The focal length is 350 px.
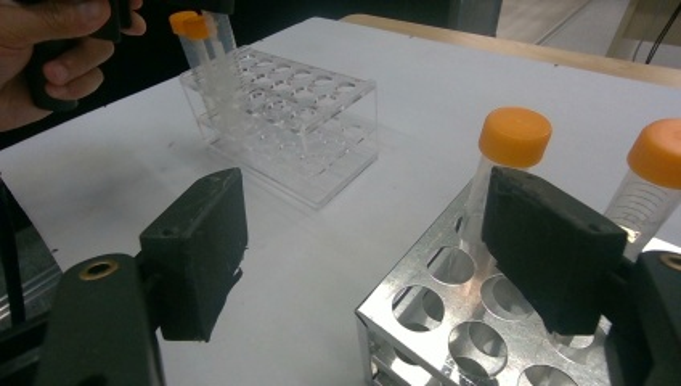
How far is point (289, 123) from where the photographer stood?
236mm

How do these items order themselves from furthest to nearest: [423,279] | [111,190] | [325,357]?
[111,190] > [325,357] > [423,279]

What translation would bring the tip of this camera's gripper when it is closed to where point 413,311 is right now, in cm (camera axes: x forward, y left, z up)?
(1.9, -1.9, -3.8)

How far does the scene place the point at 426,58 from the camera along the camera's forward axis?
451 millimetres

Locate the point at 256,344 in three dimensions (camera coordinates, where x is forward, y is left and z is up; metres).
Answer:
(0.199, 0.048, -0.087)

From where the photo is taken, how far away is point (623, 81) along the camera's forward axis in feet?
1.204

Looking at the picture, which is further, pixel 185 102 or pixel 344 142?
pixel 185 102

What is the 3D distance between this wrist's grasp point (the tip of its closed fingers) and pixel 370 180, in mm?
180

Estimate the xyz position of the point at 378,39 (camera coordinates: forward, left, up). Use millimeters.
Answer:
(513, -56, 226)

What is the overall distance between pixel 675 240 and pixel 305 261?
240 millimetres

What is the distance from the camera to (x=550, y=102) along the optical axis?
35.3cm

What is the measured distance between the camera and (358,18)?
651 mm

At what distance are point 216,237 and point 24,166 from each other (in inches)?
15.73

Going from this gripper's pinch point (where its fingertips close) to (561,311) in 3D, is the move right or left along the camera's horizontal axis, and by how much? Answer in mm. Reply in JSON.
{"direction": "right", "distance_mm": 39}

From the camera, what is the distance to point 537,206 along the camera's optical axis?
0.081m

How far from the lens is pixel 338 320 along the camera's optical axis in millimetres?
205

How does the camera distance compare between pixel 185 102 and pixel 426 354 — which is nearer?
pixel 426 354

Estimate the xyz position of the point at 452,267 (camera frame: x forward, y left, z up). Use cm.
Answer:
(14.0, -4.5, -3.0)

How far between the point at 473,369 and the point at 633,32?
5.382 ft

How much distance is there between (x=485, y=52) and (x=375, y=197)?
29.9cm

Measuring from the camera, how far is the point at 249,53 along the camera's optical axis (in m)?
0.332

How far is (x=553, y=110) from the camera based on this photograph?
1.126 ft

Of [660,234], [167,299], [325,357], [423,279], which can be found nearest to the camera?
[167,299]

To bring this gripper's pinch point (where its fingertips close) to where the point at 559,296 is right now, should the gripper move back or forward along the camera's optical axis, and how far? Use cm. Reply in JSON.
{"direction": "back", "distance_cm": 3.7}

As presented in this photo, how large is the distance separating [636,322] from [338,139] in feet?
0.766

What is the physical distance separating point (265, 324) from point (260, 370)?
1.05 inches

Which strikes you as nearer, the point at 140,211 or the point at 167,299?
the point at 167,299
